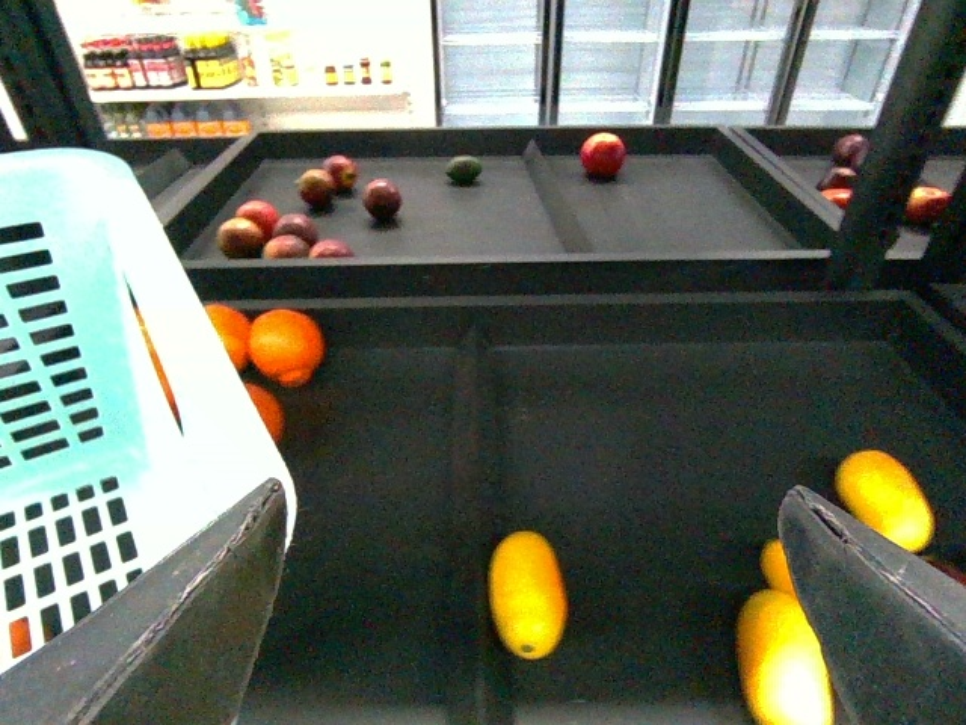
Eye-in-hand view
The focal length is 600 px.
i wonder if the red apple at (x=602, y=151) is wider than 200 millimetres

nope

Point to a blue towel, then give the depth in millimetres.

I don't see any blue towel in this image.

